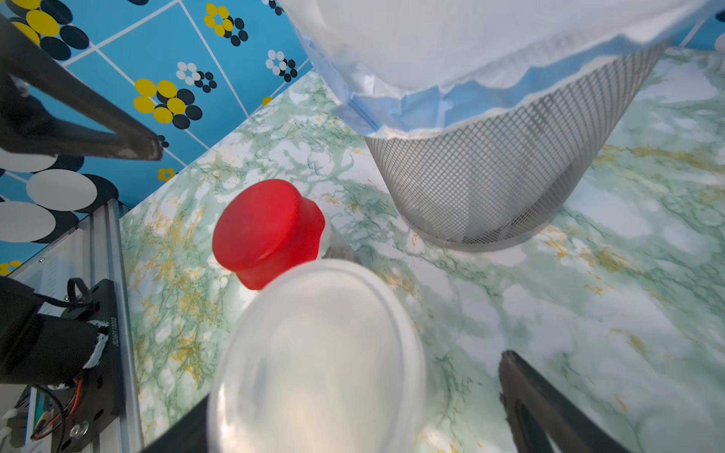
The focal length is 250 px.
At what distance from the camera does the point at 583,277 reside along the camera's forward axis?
0.712 ft

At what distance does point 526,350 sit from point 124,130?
0.936 feet

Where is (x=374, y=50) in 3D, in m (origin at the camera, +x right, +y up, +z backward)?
(-0.001, 0.059, -0.093)

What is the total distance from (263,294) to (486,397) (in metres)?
0.196

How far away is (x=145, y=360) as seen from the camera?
0.288m

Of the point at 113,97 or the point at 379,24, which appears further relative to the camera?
the point at 113,97

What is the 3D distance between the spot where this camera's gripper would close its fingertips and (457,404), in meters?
0.143

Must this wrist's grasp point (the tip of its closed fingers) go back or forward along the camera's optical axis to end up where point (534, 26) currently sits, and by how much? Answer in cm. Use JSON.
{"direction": "back", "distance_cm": 2.0}

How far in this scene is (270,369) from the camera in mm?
70

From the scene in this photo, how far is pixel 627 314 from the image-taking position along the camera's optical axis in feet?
0.645

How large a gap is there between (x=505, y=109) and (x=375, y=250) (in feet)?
0.662

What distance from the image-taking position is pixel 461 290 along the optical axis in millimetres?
237

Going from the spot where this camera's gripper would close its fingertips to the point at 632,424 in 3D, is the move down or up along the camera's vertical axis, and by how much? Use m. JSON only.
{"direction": "down", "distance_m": 0.075}

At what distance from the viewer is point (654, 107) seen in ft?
0.927

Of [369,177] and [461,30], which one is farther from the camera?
[369,177]

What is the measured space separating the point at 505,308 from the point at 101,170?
0.674m

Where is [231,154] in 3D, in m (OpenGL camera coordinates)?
(-0.264, 0.115, -0.458)

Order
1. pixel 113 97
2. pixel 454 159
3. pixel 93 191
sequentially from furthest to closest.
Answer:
pixel 93 191 → pixel 113 97 → pixel 454 159

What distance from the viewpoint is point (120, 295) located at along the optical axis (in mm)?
341

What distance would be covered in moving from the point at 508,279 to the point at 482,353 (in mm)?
65

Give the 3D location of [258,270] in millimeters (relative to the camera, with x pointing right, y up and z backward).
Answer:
(-72, -28, -154)

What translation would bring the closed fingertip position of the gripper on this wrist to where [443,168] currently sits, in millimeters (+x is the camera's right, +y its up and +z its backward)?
(40, 80, -56)

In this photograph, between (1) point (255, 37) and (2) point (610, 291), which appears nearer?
(2) point (610, 291)

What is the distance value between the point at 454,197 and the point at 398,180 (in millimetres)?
43

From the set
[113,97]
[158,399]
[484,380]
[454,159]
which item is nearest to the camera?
[454,159]

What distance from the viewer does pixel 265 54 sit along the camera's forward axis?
1.724 ft

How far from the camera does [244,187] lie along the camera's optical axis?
1.317 feet
